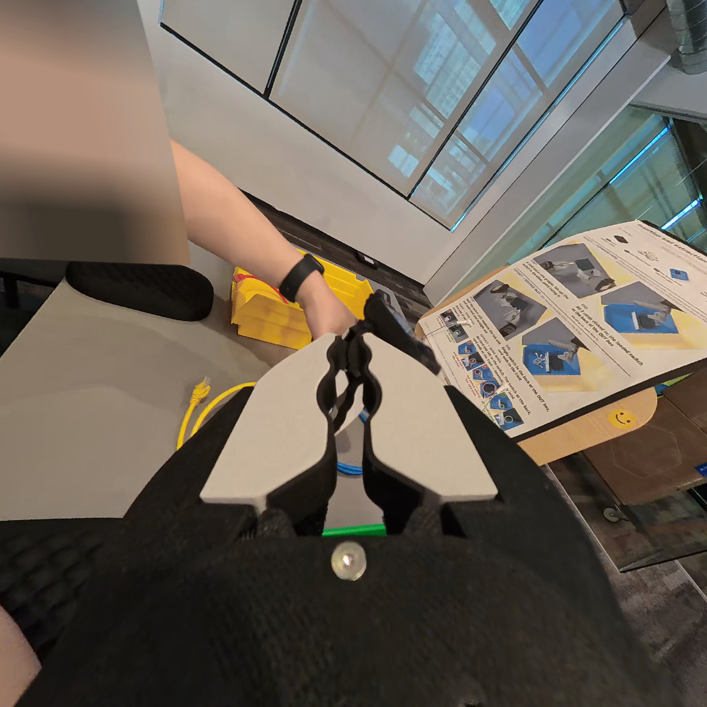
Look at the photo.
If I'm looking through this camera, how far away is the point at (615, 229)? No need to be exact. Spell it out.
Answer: Fifty-two centimetres
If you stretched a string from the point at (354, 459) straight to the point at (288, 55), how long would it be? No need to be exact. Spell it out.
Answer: Two hundred ninety-four centimetres
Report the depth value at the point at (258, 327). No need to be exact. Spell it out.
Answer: Fifty-one centimetres
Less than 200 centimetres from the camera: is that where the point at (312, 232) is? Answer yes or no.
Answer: No
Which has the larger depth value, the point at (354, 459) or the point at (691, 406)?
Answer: The point at (691, 406)
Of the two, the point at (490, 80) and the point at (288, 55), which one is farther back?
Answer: The point at (490, 80)
